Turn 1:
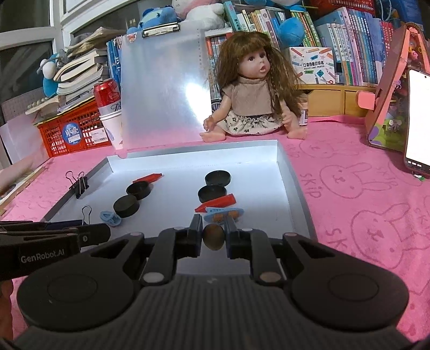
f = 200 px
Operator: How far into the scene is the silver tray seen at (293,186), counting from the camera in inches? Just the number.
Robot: 7.7
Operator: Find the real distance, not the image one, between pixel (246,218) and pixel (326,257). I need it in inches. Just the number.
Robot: 5.3
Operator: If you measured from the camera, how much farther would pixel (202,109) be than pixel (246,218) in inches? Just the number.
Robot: 9.4
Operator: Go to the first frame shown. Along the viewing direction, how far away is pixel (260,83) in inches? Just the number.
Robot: 14.6
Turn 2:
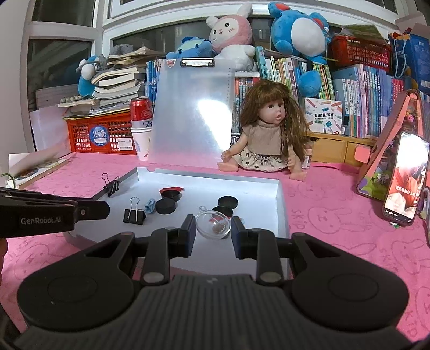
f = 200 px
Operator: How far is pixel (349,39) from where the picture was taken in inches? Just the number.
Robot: 15.9
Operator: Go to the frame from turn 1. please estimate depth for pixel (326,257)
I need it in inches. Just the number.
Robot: 2.6
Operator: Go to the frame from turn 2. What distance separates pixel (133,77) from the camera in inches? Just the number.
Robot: 20.8
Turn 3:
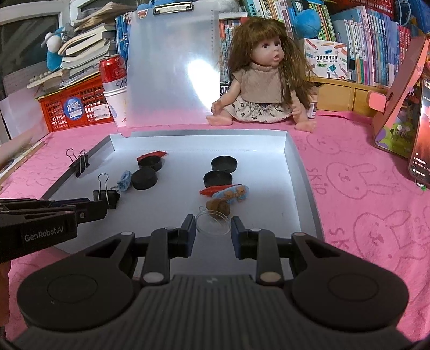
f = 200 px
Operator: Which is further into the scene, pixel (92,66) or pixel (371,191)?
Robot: pixel (92,66)
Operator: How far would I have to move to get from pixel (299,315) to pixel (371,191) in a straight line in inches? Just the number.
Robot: 9.5
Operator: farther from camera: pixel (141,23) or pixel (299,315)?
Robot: pixel (141,23)
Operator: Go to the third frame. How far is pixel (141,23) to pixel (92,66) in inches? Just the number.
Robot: 6.7
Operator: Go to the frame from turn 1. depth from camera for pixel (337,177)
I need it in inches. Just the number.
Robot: 9.2
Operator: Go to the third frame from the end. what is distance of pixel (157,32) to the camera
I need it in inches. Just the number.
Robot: 15.9
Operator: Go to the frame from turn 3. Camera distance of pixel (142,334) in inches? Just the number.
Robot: 1.3
